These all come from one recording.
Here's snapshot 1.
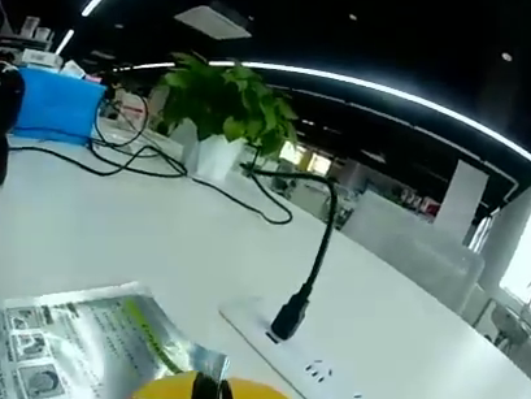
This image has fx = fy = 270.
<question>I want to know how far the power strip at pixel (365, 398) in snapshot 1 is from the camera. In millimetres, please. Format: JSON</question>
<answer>{"estimate_mm": 150}</answer>
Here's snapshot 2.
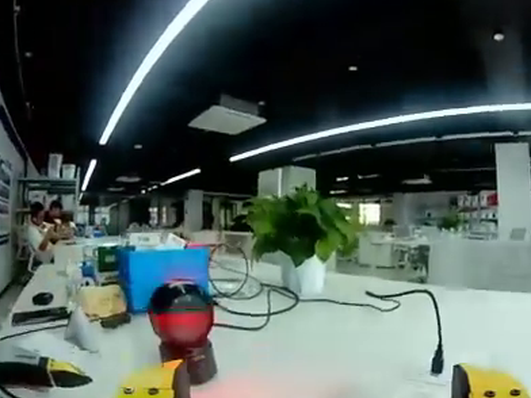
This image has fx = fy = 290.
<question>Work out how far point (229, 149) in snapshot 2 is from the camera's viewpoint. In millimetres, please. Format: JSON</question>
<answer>{"estimate_mm": 5559}</answer>
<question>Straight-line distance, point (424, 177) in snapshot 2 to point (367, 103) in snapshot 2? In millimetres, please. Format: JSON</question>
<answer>{"estimate_mm": 2074}</answer>
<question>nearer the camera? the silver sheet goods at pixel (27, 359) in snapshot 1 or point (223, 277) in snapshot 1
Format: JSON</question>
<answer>{"estimate": "silver sheet goods at pixel (27, 359) in snapshot 1"}</answer>
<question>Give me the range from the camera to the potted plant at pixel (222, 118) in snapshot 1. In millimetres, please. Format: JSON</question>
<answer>{"estimate_mm": 598}</answer>
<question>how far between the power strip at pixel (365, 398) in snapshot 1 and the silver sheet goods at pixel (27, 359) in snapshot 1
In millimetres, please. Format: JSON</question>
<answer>{"estimate_mm": 209}</answer>
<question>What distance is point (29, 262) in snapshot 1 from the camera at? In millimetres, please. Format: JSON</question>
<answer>{"estimate_mm": 131}</answer>
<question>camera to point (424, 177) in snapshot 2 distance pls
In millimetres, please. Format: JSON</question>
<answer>{"estimate_mm": 4689}</answer>
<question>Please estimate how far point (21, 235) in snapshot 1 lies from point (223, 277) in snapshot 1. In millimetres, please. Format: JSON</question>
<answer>{"estimate_mm": 181}</answer>
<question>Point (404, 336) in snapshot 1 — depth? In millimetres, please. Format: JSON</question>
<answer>{"estimate_mm": 280}</answer>
